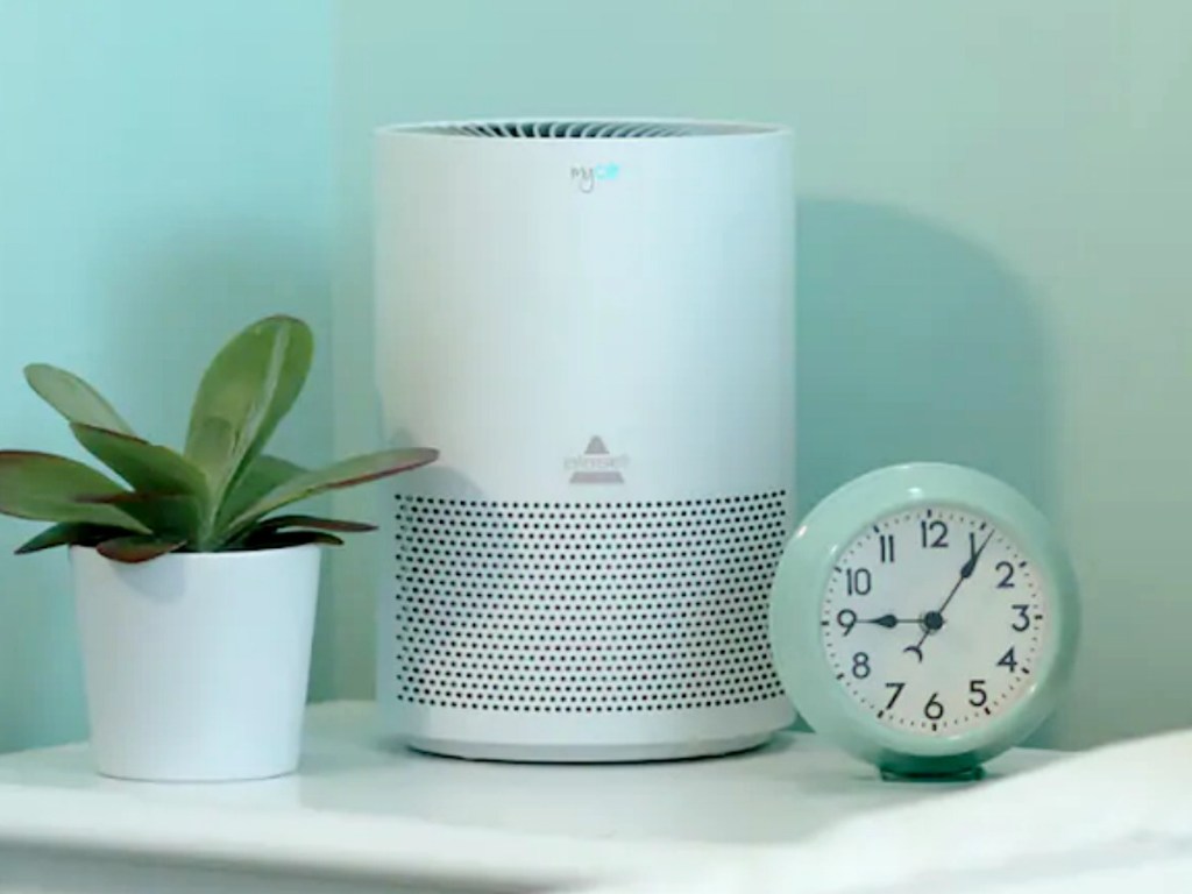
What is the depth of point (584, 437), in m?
1.942
